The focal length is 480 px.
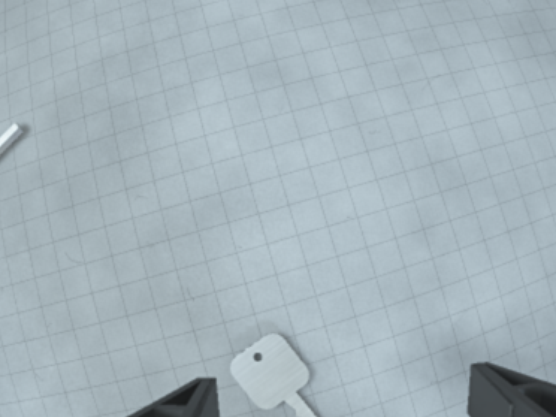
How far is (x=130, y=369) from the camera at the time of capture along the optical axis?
197 millimetres

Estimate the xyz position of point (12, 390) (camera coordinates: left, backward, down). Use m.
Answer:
(0.129, -0.195, 0.088)

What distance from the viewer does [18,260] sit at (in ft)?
0.671

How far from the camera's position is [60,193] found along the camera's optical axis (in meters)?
0.210

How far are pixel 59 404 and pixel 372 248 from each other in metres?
0.163

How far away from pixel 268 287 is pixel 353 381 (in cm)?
5.6

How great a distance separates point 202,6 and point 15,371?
20.3cm

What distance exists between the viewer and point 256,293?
0.203m

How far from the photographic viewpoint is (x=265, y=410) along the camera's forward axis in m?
0.195

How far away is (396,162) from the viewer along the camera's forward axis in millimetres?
213

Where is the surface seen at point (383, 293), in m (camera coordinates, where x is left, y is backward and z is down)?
(-0.046, -0.203, 0.038)

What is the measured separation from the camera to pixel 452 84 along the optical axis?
219mm

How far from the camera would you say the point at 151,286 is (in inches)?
8.01

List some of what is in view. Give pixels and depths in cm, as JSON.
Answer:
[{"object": "key", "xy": [274, 377], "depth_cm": 19.4}]
